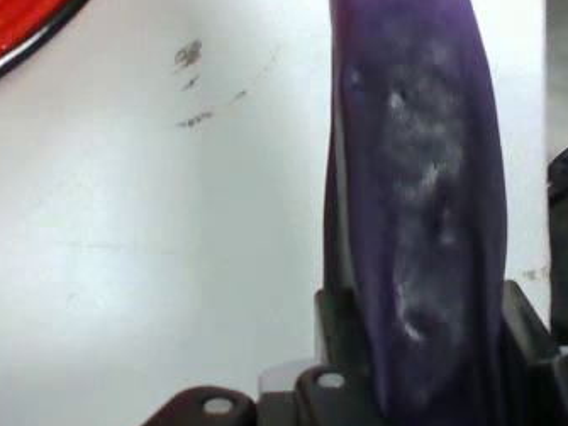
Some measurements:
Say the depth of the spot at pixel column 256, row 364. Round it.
0.27 meters
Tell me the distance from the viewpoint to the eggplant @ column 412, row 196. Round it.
0.17 meters
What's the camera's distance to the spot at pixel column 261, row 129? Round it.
0.29 meters
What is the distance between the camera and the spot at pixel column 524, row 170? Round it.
0.30 meters
